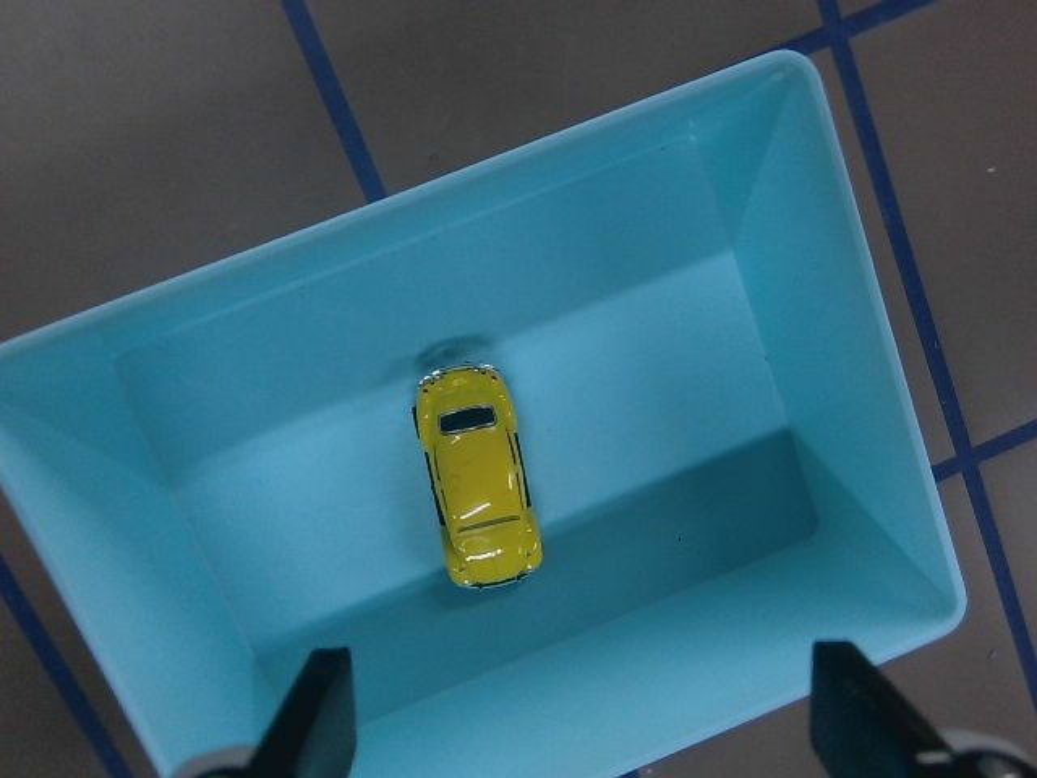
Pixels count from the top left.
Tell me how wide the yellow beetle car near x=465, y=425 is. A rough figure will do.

Looks like 4 centimeters.

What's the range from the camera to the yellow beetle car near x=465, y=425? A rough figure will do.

Roughly 34 centimeters from the viewpoint.

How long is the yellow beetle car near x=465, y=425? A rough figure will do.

I'd guess 11 centimeters.

